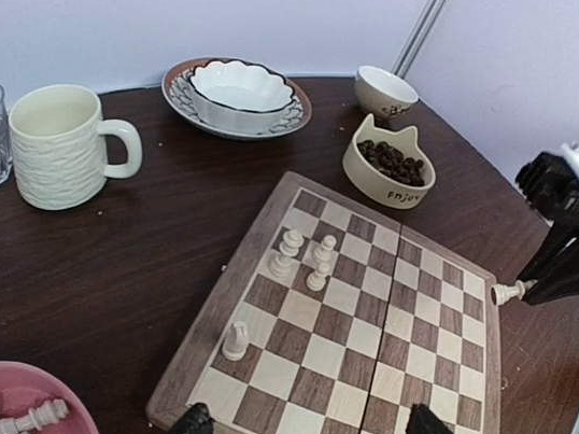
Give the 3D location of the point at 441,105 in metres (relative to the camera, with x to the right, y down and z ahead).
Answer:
(0.364, -0.275, 0.796)

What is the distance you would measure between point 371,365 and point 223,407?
0.404 ft

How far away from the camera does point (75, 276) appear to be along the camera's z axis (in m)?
0.270

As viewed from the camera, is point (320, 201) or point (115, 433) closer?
point (115, 433)

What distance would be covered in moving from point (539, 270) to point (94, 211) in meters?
0.384

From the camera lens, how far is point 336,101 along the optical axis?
24.12 inches

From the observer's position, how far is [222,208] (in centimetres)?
36.9

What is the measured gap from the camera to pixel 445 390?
26.9 cm

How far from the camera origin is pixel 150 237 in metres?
0.319

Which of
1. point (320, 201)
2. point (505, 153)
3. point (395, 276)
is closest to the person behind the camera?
point (395, 276)

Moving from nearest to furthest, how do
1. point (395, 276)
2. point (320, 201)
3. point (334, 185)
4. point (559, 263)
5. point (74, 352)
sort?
1. point (559, 263)
2. point (74, 352)
3. point (395, 276)
4. point (320, 201)
5. point (334, 185)

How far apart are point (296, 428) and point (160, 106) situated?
42.1 centimetres

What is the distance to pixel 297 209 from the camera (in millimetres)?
364

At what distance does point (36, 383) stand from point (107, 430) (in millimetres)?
59

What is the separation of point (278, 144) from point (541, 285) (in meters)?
0.357

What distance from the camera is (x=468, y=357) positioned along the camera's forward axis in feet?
0.988

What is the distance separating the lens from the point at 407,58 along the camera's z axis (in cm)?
81.4

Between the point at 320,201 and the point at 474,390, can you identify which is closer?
the point at 474,390

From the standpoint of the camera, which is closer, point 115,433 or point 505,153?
point 115,433

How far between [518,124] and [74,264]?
80.7cm

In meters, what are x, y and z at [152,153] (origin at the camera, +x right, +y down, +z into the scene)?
(-0.158, -0.074, 0.394)

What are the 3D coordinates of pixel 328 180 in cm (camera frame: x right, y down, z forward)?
(4.9, -4.6, 45.5)

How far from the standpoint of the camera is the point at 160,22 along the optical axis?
0.442 meters
